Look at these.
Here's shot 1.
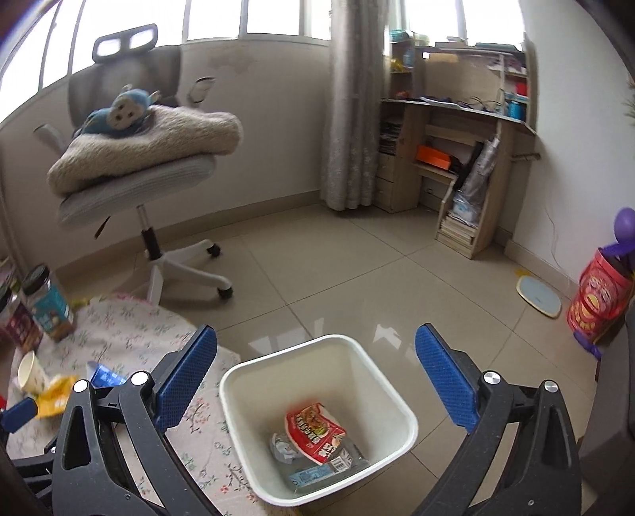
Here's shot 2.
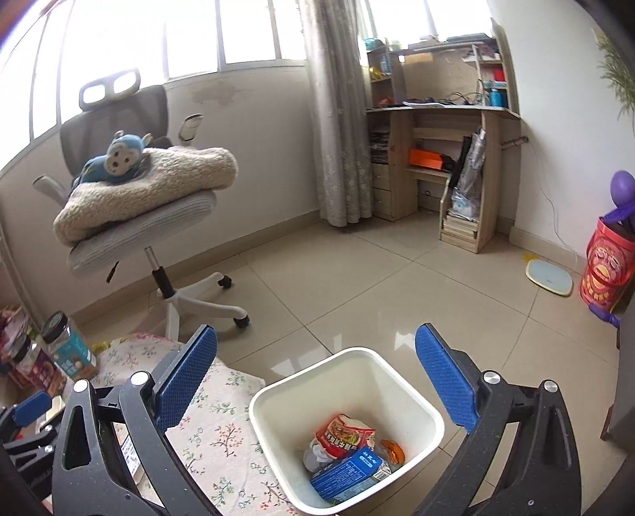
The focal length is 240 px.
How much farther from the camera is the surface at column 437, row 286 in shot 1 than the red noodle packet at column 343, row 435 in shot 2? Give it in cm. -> 50.4 cm
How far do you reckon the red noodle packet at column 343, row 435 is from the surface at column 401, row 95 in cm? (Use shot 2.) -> 180.9 cm
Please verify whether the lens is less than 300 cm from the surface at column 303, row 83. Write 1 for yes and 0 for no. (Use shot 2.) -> 1
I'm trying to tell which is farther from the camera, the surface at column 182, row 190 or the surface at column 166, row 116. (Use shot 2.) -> The surface at column 166, row 116
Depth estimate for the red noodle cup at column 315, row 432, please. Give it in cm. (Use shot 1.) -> 37.6 cm
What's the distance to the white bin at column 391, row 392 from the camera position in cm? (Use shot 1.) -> 29.1 cm
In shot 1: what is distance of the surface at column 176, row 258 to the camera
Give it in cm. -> 82.6 cm
